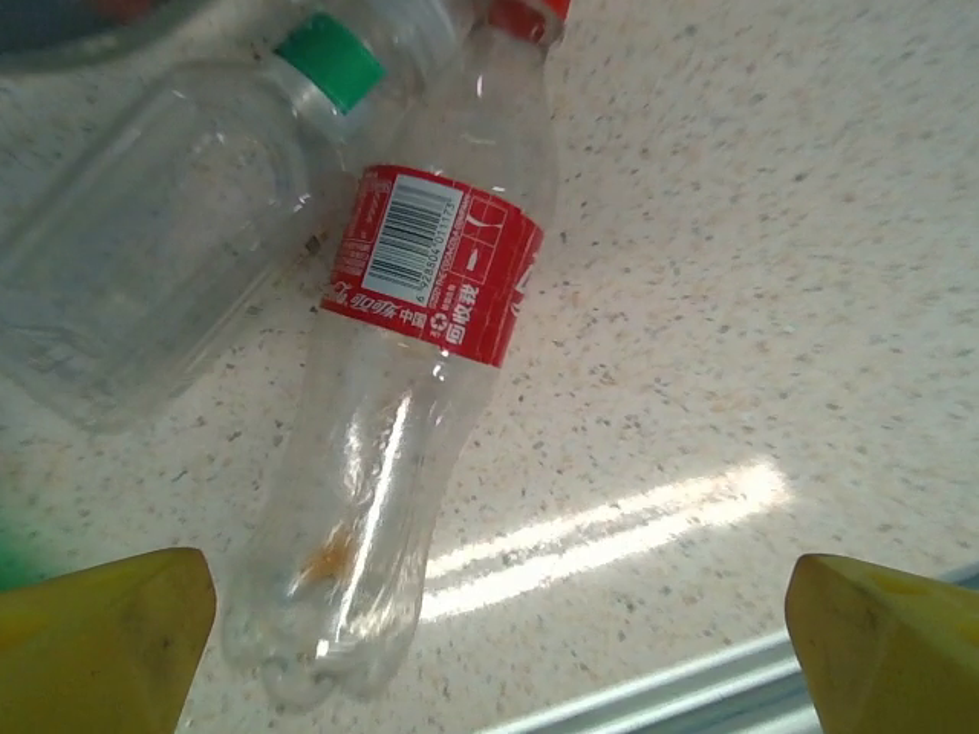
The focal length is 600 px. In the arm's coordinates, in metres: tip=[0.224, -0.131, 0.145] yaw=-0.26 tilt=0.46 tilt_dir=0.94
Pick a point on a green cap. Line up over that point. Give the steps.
Green cap: pixel (332, 61)
Going straight down, the gripper lands at: (436, 439)
Offset right in the picture ≈ -0.033 m
Offset up in the picture ≈ 0.119 m
Picture right, in the arm's axes = (cos(yaw), sin(yaw)) = (cos(-0.26), sin(-0.26)) = (0.966, -0.257)
Picture up, in the arm's axes = (-sin(yaw), cos(yaw)) = (0.257, 0.966)
Move = offset right × picture right + offset up × picture up = -0.033 × (0.966, -0.257) + 0.119 × (0.257, 0.966) = (-0.001, 0.123) m
New position = tip + move = (0.224, -0.131) + (-0.001, 0.123) = (0.223, -0.008) m
Distance to move = √((-0.001)² + 0.123²) = 0.123 m
Lined up before moving (within 0.02 m)? 0.123 ≥ 0.02, so no
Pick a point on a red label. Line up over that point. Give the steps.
Red label: pixel (441, 276)
Going straight down, the gripper lands at: (436, 439)
Offset right in the picture ≈ -0.003 m
Offset up in the picture ≈ 0.056 m
Picture right, in the arm's axes = (cos(yaw), sin(yaw)) = (cos(-0.26), sin(-0.26)) = (0.966, -0.257)
Picture up, in the arm's axes = (-sin(yaw), cos(yaw)) = (0.257, 0.966)
Move = offset right × picture right + offset up × picture up = -0.003 × (0.966, -0.257) + 0.056 × (0.257, 0.966) = (0.011, 0.055) m
New position = tip + move = (0.224, -0.131) + (0.011, 0.055) = (0.235, -0.076) m
Distance to move = √(0.011² + 0.055²) = 0.056 m
Lined up before moving (within 0.02 m)? 0.056 ≥ 0.02, so no
